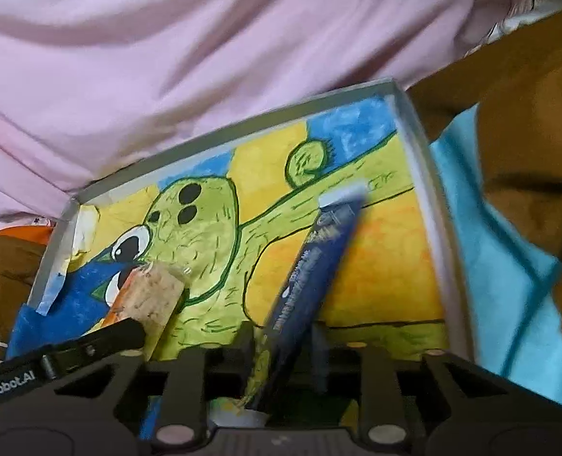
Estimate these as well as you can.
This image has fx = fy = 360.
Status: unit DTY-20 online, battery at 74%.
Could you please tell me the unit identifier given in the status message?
It's DTY-20.

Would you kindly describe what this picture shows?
A black gripper is at the near edge of a shallow grey-rimmed container with a colourful cartoon design, holding a dark blue wrapped stick and a small tan item, with pink, brown and light blue fabric around it.

Can you tell me which is farther away, the spot at (182, 364) or the spot at (418, 21)?
The more distant is the spot at (418, 21).

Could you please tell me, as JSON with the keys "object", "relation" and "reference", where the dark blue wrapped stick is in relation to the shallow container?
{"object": "dark blue wrapped stick", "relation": "in", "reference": "shallow container"}

Can you tell if the spot at (535, 372) is more than 2 inches away from the camera? Return a boolean.
True

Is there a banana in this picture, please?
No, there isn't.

Please identify which of the spot at (550, 214) and the point seen at (153, 294) is nearest the camera.
The spot at (550, 214) is closer to the camera.

Checking: how far is the spot at (315, 114) from my camera right now?
10.6 inches, roughly.

